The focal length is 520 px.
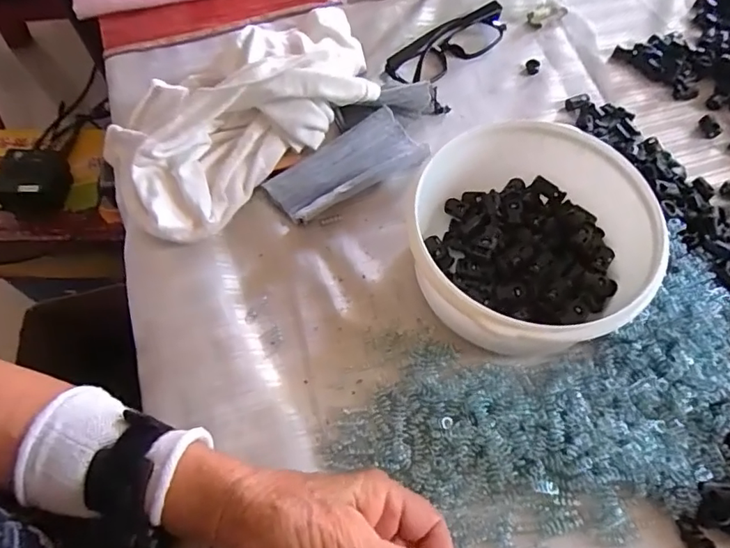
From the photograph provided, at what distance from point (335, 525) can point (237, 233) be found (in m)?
0.24

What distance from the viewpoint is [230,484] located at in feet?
0.88

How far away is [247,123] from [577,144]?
25.6 centimetres

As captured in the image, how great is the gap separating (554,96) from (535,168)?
0.12 metres

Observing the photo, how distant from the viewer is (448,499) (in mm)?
317

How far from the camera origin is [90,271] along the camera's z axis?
2.602ft

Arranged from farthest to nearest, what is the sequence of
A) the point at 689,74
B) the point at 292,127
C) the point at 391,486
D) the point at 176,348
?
the point at 689,74 > the point at 292,127 > the point at 176,348 > the point at 391,486

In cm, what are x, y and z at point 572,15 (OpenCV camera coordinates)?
(21.0, -26.2, 52.4)

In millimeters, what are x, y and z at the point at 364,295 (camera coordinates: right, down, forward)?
(0, 16, 385)

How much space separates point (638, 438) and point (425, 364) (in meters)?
0.14

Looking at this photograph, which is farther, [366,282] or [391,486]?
[366,282]

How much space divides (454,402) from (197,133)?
0.925 ft

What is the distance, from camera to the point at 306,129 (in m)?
0.41

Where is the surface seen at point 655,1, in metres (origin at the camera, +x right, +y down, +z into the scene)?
(0.299, -0.281, 0.533)

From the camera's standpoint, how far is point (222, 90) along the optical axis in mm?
406

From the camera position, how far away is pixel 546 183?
0.40 meters

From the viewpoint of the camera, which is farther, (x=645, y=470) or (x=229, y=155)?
(x=229, y=155)

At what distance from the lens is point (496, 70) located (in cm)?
49.1

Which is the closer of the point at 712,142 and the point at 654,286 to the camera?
the point at 654,286

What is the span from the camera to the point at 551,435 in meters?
0.32

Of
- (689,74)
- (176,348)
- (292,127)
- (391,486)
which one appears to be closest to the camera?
(391,486)

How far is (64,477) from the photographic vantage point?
28.0 centimetres

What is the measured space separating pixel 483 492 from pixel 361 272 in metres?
0.17
